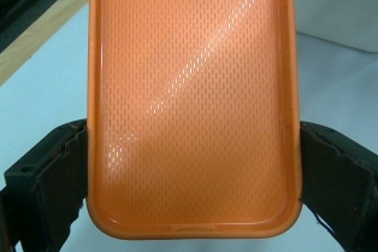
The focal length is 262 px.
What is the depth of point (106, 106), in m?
0.093
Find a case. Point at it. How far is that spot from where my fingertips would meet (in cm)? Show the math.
Where the fingertips would meet: pixel (189, 144), depth ≈ 11.4 cm
Case: pixel (191, 102), depth ≈ 9.3 cm
Ahead = object depth − fingertip depth = 9.3 − 11.4 = -2.1 cm
Right of the fingertips ≈ -0.1 cm
Down from the fingertips ≈ -1.6 cm
Total distance = √(ahead² + right² + down²) = √((-2.1)² + (-0.1)² + (-1.6)²) = 2.6 cm
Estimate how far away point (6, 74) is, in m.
0.386
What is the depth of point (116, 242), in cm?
21.4
